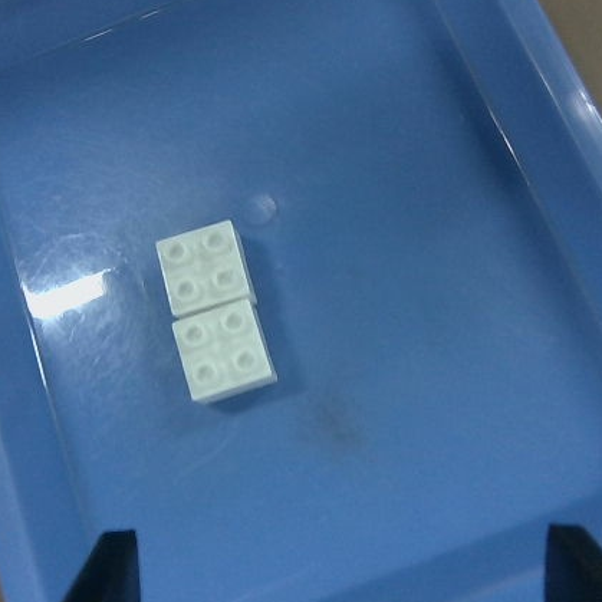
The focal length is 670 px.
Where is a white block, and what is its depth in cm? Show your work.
Location: (220, 341)
Edge pixels: (209, 311), (236, 393)
Size in pixels = √((236 − 209)² + (393 − 311)²) = 86 px
Real size ≈ 3.4 cm
Depth = focal length × real size / size in pixels = 670 × 3.4 / 86 = 26.5 cm
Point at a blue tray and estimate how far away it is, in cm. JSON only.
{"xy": [505, 362], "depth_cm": 26.2}
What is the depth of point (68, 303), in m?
0.288
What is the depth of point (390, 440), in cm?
26.1
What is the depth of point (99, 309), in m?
0.286
